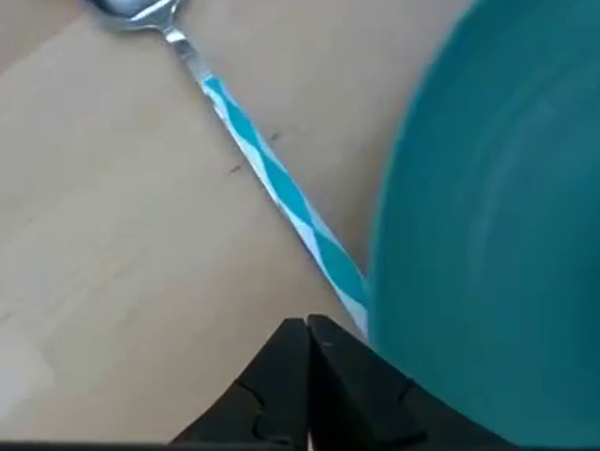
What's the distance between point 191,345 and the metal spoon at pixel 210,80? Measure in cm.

8.7 centimetres

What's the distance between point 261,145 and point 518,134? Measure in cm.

7.9 centimetres

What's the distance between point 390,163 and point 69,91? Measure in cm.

10.9 centimetres

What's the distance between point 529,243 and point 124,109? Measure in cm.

13.8 centimetres

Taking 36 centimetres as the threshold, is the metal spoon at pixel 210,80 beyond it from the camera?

nope

